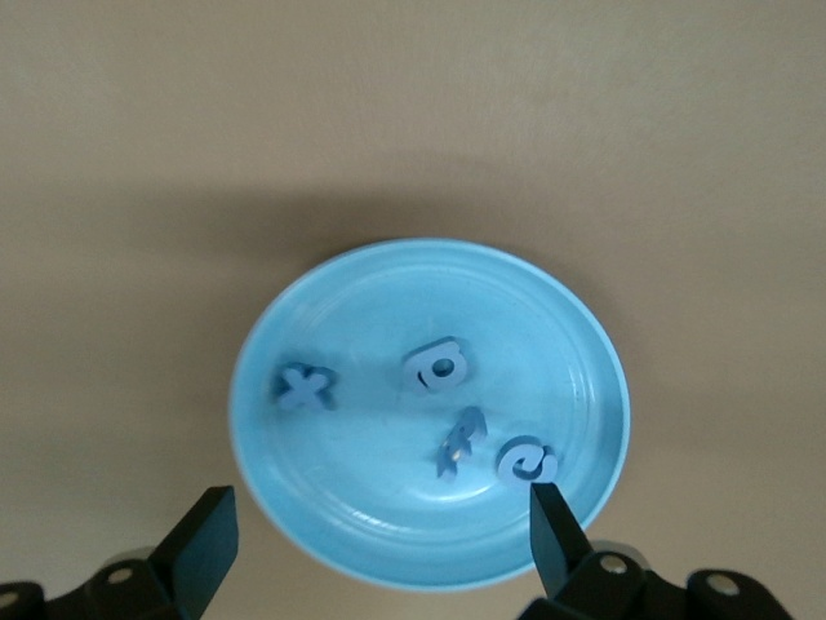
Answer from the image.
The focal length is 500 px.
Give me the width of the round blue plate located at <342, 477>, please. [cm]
about 19.6 centimeters
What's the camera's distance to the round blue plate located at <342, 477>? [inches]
about 11.1 inches
